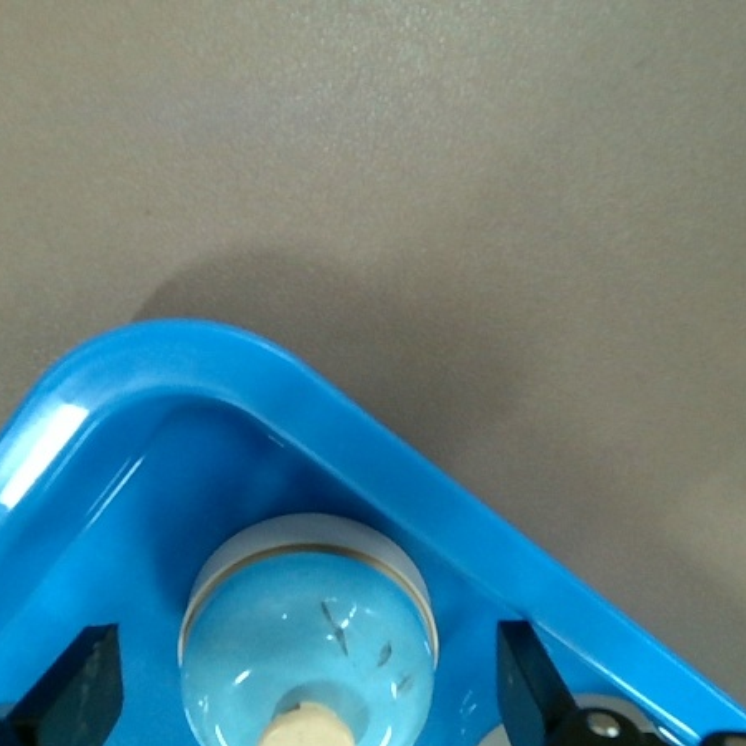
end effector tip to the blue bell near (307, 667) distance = 4.2 cm
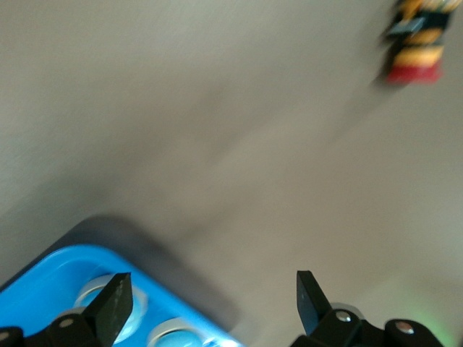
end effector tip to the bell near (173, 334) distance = 17.7 cm
